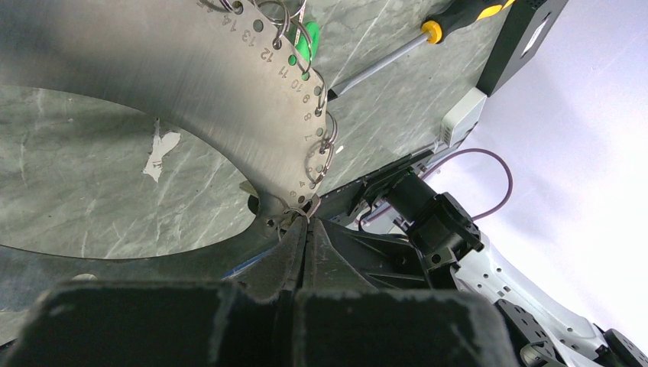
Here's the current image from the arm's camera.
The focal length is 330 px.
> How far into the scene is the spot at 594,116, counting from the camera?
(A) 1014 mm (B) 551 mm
B
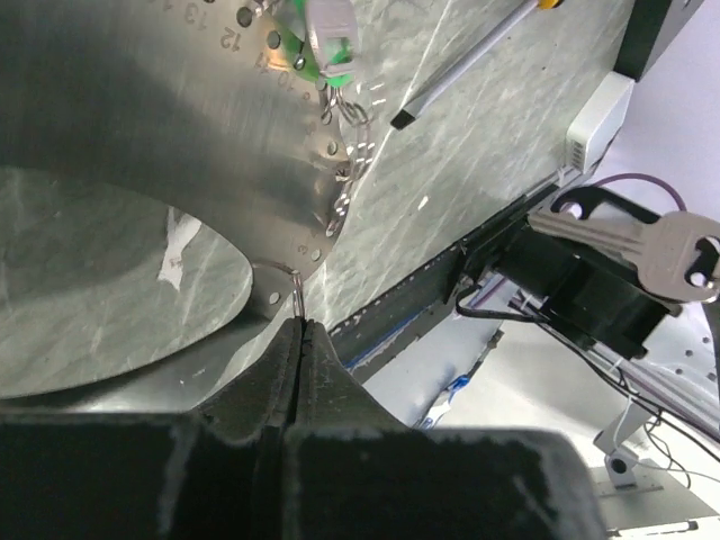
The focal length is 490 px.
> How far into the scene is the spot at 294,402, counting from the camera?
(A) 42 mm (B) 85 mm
B
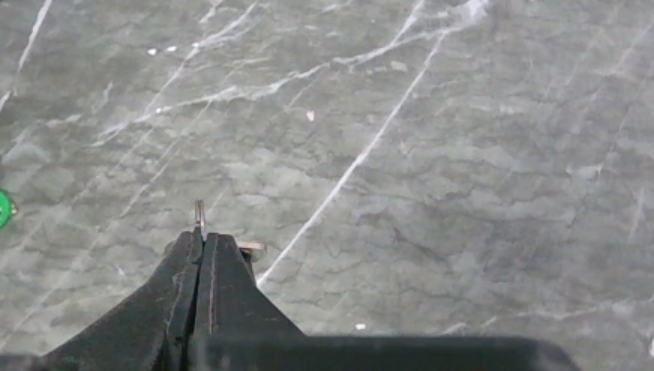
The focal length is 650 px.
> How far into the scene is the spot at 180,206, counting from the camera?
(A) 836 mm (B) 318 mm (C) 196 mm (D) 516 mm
B
